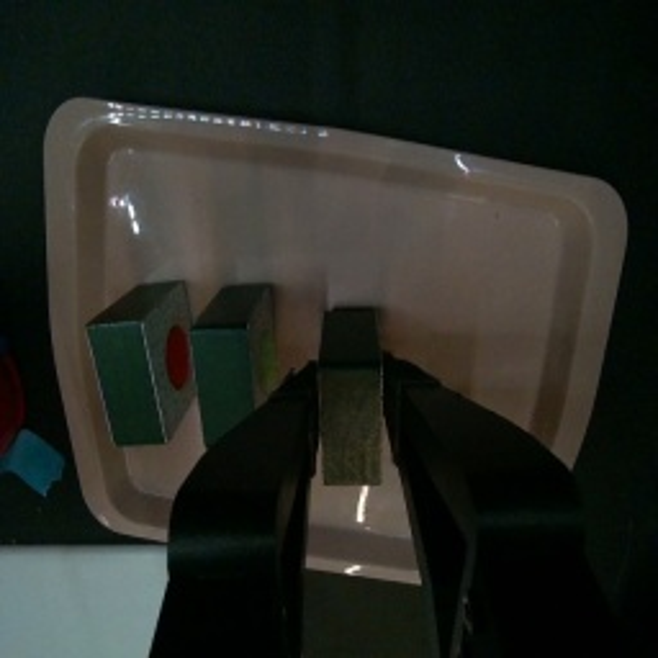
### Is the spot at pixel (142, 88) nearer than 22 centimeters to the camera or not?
yes

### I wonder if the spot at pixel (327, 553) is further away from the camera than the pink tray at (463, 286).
yes

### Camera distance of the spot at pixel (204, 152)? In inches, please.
It's roughly 6 inches from the lens.

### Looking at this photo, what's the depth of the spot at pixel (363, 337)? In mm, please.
It's roughly 140 millimeters from the lens.

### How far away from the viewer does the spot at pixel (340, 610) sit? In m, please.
The camera is 0.21 meters from the spot at pixel (340, 610).

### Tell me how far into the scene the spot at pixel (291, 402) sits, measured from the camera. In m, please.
I'd say 0.11 meters.

